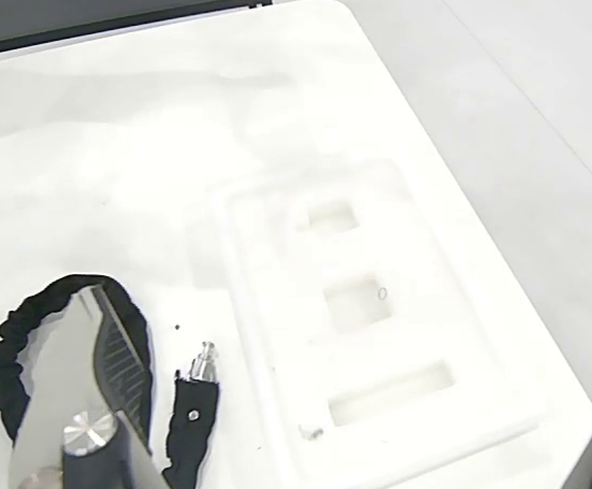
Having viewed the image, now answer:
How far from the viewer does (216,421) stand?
426mm

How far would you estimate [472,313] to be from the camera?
41.5 cm

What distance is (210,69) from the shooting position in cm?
67.4

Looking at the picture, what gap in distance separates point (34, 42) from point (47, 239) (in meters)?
0.77

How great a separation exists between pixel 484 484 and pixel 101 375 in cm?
35.3

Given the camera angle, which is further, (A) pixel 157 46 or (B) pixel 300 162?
(A) pixel 157 46

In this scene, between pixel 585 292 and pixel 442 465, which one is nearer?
pixel 442 465

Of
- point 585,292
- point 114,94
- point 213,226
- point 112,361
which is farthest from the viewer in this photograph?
point 585,292

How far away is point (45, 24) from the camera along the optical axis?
3.745 feet

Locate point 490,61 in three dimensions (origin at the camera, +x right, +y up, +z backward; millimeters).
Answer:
(608, 596, -1577)

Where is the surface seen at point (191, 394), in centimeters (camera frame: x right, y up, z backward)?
(-8.5, -11.9, -42.2)

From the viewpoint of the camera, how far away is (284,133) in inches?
23.40

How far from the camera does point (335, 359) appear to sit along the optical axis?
1.338ft

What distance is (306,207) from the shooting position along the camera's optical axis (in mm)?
493

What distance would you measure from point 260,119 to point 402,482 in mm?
419

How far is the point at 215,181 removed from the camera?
566 millimetres

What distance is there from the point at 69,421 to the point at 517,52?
180.6cm
